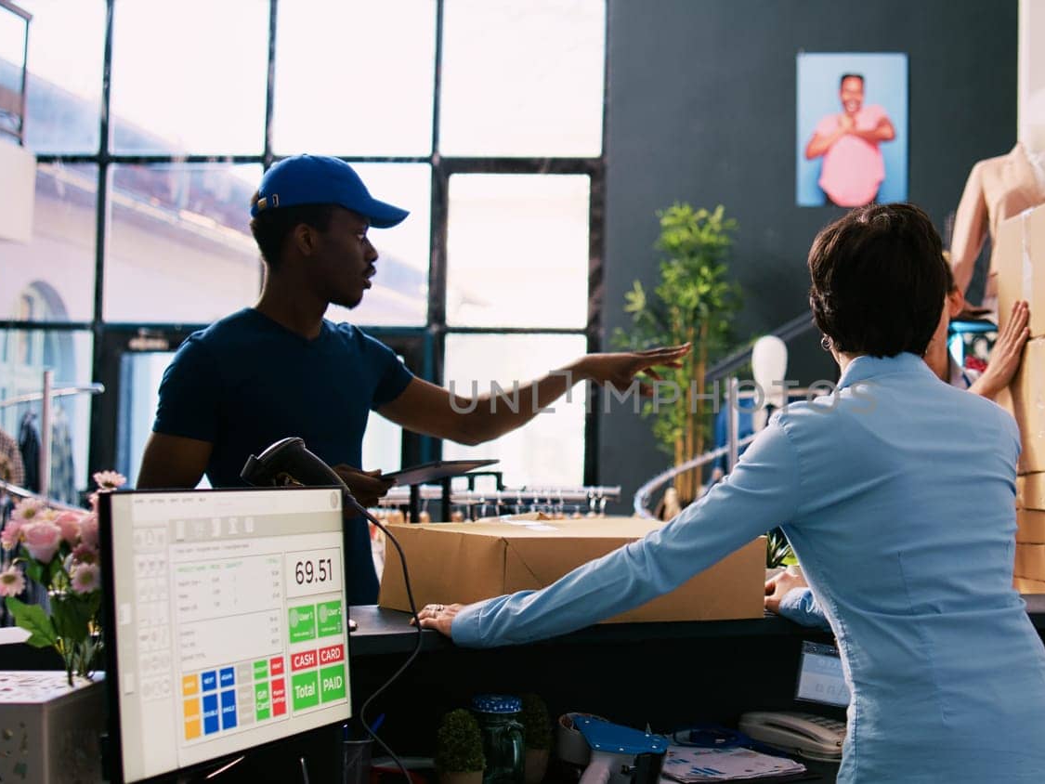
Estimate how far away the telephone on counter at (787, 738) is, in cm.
188.7
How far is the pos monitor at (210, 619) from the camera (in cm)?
118.8
